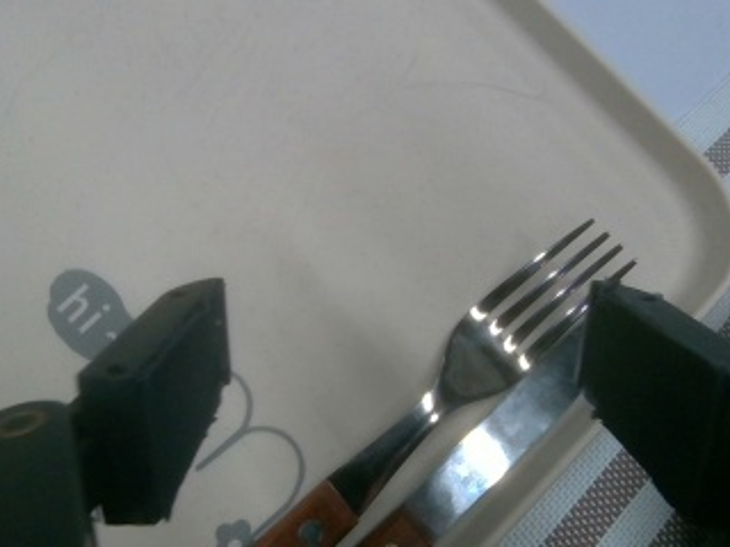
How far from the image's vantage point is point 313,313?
5.80 inches

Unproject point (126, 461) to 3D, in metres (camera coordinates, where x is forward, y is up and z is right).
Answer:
(0.064, -0.025, -0.031)

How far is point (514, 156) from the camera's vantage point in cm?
17.1

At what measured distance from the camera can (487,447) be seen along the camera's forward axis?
5.65 inches

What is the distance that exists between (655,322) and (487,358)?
0.073m

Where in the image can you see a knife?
(491, 445)

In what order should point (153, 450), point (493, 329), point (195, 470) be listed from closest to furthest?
1. point (153, 450)
2. point (195, 470)
3. point (493, 329)

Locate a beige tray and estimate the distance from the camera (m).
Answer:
[220, 137], 0.158 m

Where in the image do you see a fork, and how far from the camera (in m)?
(514, 331), 0.155 m

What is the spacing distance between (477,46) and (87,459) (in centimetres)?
17.8

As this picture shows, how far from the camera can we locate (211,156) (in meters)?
0.156

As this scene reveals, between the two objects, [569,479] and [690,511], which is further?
[569,479]

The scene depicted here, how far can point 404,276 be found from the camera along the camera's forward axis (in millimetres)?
155

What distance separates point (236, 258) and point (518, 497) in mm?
106

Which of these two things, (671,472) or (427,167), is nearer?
(671,472)

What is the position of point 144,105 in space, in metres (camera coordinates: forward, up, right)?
(0.157, 0.054, -0.070)

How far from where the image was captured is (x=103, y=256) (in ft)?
0.468

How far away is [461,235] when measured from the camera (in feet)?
0.528

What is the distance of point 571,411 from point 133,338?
0.129 m

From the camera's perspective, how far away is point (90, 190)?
0.147m
